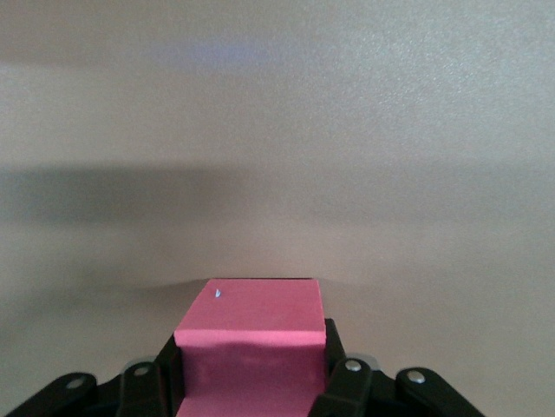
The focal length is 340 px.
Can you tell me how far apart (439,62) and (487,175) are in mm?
63

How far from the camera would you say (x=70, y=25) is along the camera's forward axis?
15.5 cm

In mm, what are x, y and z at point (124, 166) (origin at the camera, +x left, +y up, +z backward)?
(79, 22, -171)

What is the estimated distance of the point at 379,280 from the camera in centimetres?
18.7

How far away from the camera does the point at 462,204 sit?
17.7 centimetres

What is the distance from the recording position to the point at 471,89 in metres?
0.163

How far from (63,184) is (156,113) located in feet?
0.205

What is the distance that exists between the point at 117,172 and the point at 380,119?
0.446 feet

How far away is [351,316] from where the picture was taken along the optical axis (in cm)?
19.3

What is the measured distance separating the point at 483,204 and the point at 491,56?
0.073 metres

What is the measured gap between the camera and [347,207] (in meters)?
0.177

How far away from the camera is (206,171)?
171 millimetres

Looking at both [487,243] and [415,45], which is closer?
[415,45]

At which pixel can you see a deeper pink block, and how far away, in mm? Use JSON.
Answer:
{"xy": [251, 318], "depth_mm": 136}

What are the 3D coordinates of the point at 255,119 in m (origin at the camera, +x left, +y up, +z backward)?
(0.012, 0.045, -0.166)

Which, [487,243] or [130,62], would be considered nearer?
[130,62]

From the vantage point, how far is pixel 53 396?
98mm
